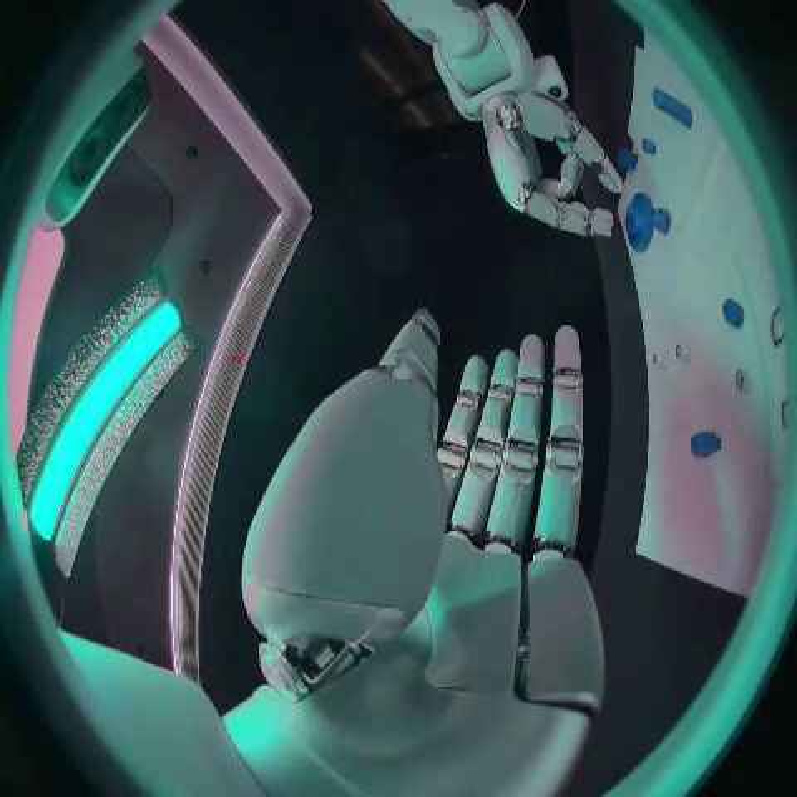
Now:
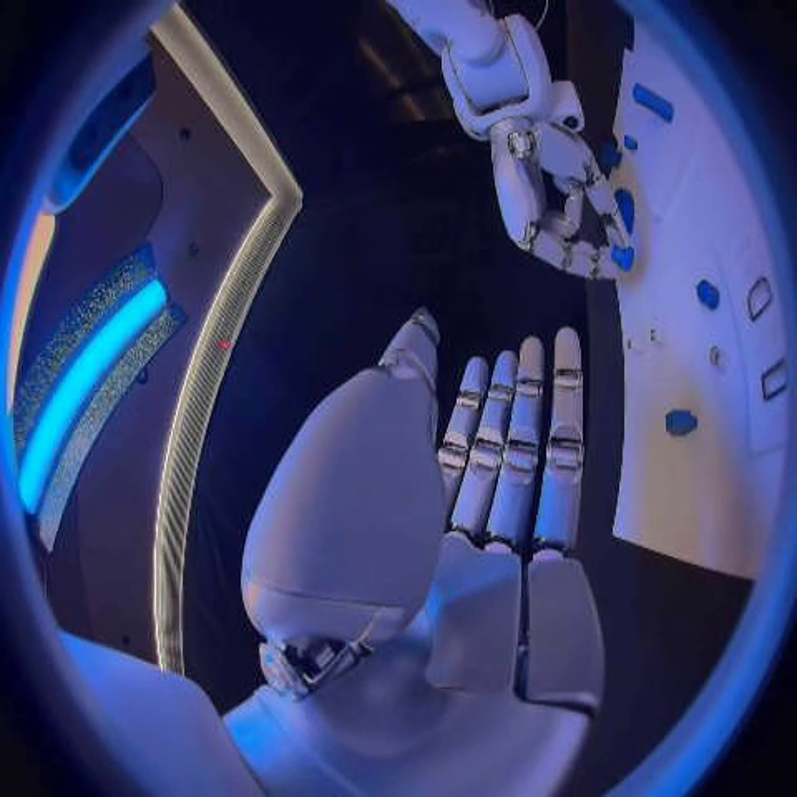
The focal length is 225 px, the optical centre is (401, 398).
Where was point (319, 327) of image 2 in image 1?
[333, 342]
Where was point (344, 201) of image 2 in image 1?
[353, 213]
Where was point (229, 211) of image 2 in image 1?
[239, 228]
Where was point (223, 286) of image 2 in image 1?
[236, 303]
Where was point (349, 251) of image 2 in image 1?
[360, 263]
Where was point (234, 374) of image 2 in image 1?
[249, 389]
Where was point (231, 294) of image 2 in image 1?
[244, 310]
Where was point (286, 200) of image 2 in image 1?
[296, 213]
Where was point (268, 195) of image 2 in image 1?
[277, 208]
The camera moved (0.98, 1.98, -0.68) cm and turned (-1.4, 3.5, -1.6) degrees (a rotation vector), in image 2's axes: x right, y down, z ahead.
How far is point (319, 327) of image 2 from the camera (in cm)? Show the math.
In image 1: (333, 342)
Lens distortion: too large to triangulate
Estimated depth ≈ 94.3 cm
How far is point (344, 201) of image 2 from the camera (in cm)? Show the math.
In image 1: (353, 213)
Lens distortion: too large to triangulate
Estimated depth ≈ 116.3 cm
